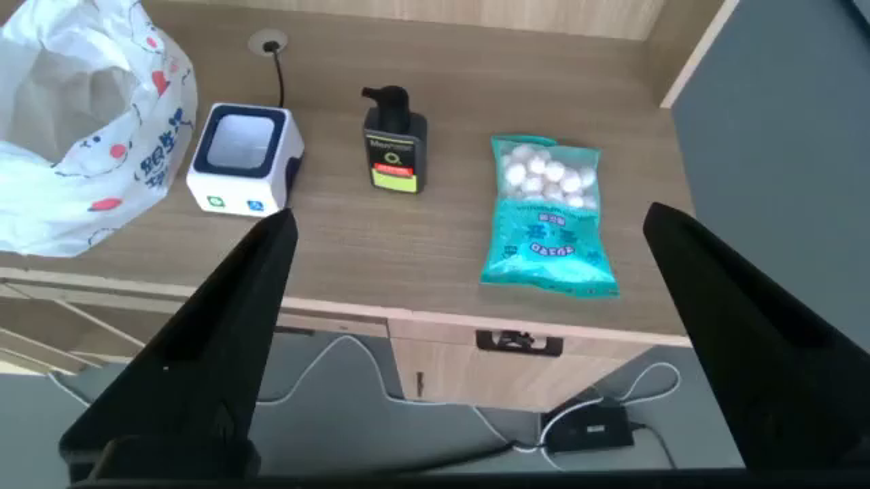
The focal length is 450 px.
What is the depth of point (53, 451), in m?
1.01
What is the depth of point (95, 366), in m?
1.10
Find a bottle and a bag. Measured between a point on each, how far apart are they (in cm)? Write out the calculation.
Bottle: pixel (394, 127), depth ≈ 43.9 cm
Bag: pixel (548, 256), depth ≈ 46.2 cm
Offset in the image plane ≈ 20.3 cm
Depth offset = 46.2 - 43.9 = 2.3 cm
Distance = √(offset in the image plane² + depth offset²) = √(20.3² + 2.3²) = 20.4 cm
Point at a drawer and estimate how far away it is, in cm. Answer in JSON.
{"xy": [454, 371], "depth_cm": 78.2}
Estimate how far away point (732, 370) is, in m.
0.08
